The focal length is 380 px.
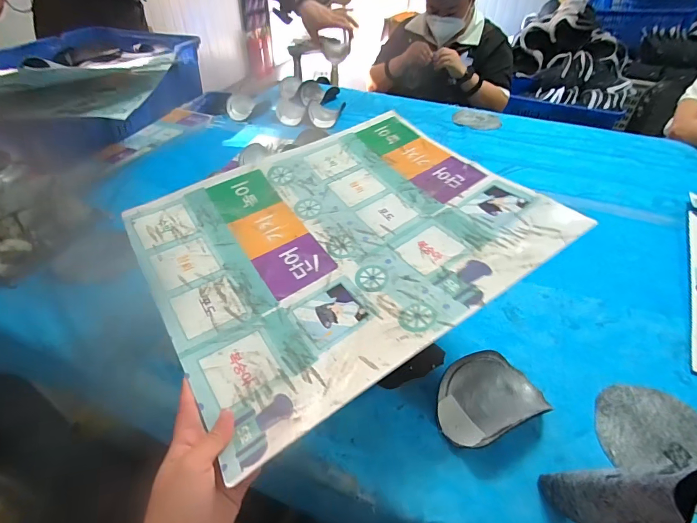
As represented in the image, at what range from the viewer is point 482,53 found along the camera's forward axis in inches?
56.27

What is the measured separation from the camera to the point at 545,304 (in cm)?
62.5

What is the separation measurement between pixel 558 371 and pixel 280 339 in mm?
389

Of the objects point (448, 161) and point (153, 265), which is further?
point (448, 161)

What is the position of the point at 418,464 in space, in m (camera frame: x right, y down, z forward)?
(0.080, 0.231, 0.438)

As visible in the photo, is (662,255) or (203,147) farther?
(203,147)

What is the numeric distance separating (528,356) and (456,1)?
127.7cm

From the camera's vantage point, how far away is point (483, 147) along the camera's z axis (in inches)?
42.59

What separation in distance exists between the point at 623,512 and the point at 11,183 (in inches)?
37.95

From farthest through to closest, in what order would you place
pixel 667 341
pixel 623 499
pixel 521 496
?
1. pixel 667 341
2. pixel 521 496
3. pixel 623 499

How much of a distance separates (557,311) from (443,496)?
1.160 feet

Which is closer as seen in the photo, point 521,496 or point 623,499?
point 623,499

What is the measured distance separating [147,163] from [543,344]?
94.5 cm

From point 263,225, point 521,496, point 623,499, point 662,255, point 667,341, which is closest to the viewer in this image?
point 623,499

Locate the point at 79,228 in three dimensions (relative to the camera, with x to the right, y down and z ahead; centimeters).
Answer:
(-51.4, -6.3, 73.3)

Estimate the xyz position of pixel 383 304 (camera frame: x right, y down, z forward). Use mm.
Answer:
(39, 48, 431)

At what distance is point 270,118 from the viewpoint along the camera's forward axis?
115.1 centimetres

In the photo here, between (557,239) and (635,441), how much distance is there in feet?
0.88

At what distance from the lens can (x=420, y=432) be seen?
45.8 centimetres

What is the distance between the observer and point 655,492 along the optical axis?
1.016 ft

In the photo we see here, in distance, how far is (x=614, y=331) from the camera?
0.59 meters

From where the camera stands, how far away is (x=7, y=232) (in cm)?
67.4

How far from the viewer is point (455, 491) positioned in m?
0.42
